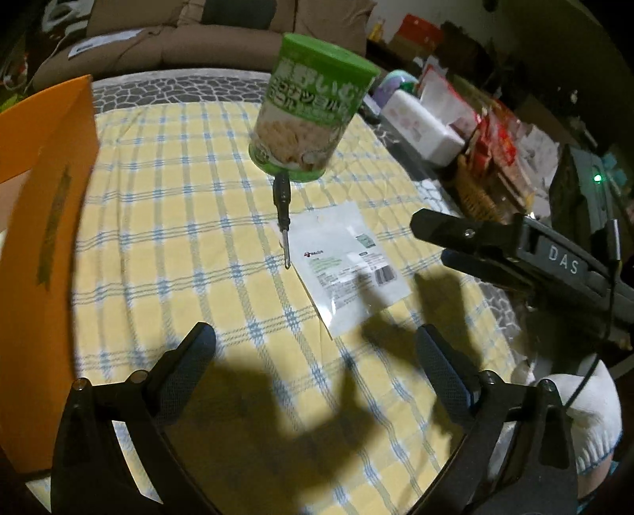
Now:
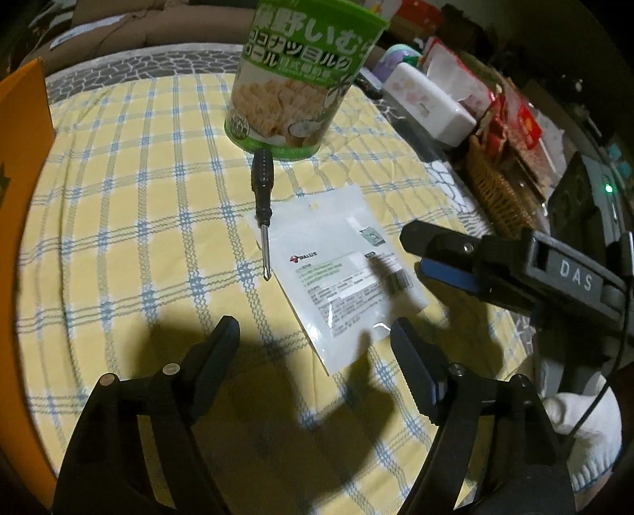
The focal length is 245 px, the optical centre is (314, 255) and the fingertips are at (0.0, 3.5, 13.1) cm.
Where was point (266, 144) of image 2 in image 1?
[284, 169]
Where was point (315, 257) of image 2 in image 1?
[322, 254]
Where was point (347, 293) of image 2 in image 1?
[345, 279]
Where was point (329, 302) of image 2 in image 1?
[332, 284]
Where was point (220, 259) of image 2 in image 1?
[253, 253]
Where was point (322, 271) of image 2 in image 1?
[327, 263]
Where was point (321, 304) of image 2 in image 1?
[326, 286]
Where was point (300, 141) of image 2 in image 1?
[310, 166]
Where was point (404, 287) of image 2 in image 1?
[390, 278]
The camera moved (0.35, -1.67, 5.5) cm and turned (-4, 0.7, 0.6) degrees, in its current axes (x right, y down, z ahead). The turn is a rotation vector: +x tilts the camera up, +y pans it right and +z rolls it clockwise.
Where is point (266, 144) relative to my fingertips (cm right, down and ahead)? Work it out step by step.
Match in image 1: (284, 169)
Lens distortion: too large to triangulate
Estimated depth ≈ 18.2 cm
Right of the camera ≈ -3.9 cm
Down from the camera ≈ -9.0 cm
Offset = (right, down, depth) - fingertips = (-3.9, -9.0, 18.2) - (0.0, 3.5, 13.1) = (-3.9, -12.5, 5.1) cm
Is that point where the fingertips would close? no
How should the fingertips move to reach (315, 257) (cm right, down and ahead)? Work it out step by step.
Match in image 1: (322, 254)
Lens distortion: small
Without the rotation = (322, 254) rotated by (4, -0.7, -0.6) degrees = (319, 237)
Shift in y = 237 - 257 = -20 px
Pixels from centre = 237 - 255 = -18 px
Depth = (focal length · move down - pixels from centre · move ahead) / shift = (245 · (-1.67) - (-18) · 5.5) / (-20) = (-409.15 - (-99)) / (-20) = -310.15 / (-20) = 15.5 cm
Right of the camera = (x - centre x) · depth / focal length = (315 - 314) · 15.5 / 245 = 0.1 cm
Down from the camera = (y - centre y) · depth / focal length = (257 - 255) · 15.5 / 245 = 0.1 cm
Offset = (right, down, depth) - fingertips = (0.1, 0.1, 15.5) - (0.0, 3.5, 13.1) = (0.1, -3.4, 2.4) cm
Is that point where the fingertips would close? no
